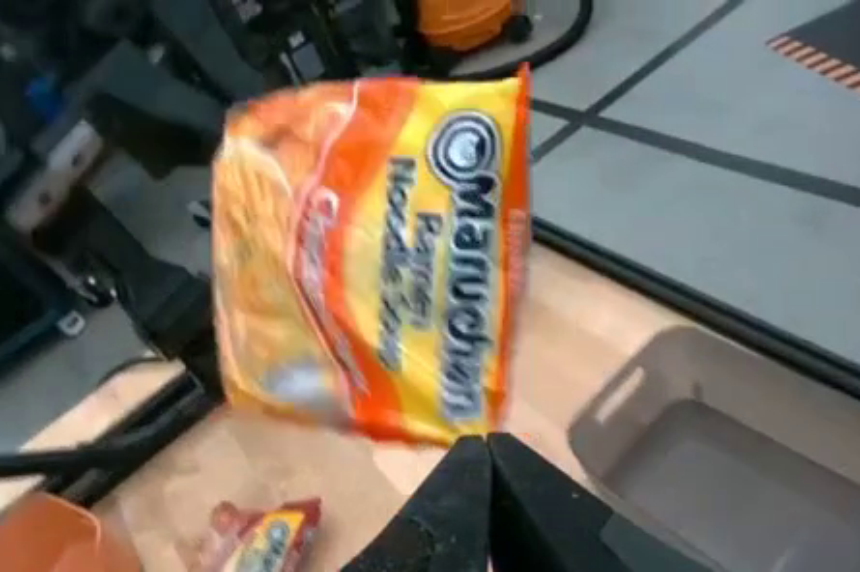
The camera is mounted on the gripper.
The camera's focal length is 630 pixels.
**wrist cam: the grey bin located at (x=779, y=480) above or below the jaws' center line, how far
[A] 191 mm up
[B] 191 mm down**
B

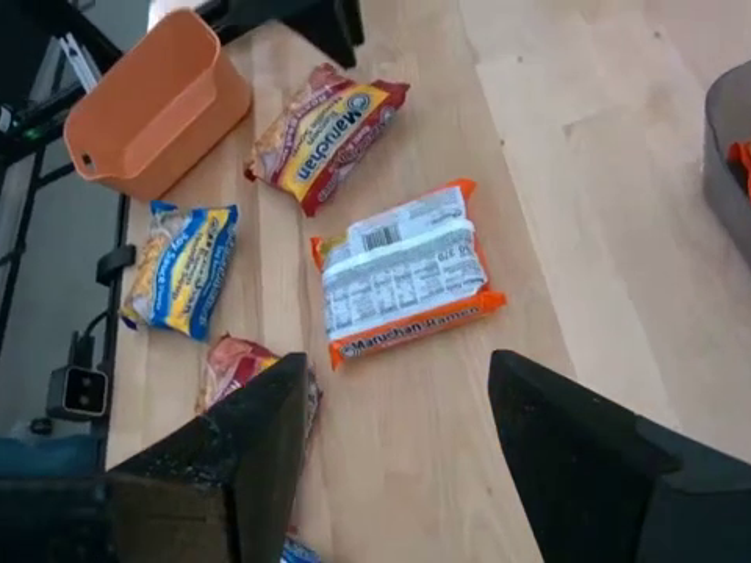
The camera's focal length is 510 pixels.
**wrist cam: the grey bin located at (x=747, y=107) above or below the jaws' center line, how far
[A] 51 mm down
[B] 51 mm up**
B

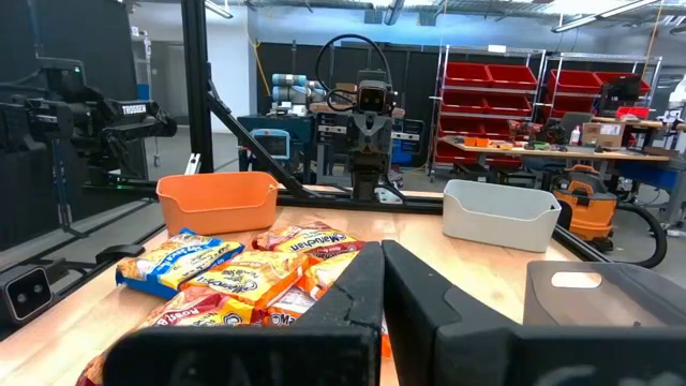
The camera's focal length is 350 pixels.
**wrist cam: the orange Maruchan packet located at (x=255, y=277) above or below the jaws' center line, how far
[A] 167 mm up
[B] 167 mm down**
B

